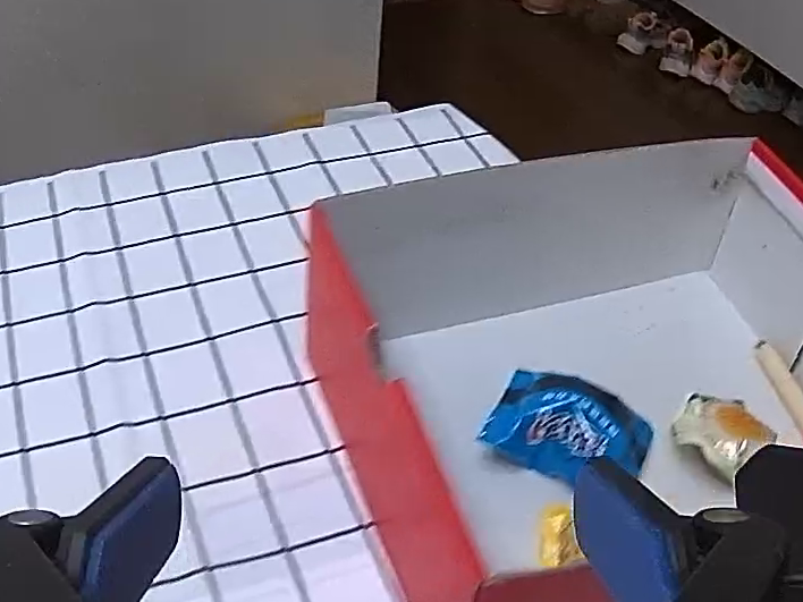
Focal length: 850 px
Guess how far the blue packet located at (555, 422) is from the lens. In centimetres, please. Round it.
36 cm.
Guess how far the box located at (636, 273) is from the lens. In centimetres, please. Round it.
47 cm.
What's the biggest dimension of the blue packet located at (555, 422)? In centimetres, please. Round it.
7 cm.
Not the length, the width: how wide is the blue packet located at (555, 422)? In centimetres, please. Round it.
5 cm.
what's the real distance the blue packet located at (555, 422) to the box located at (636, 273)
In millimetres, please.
143 mm.
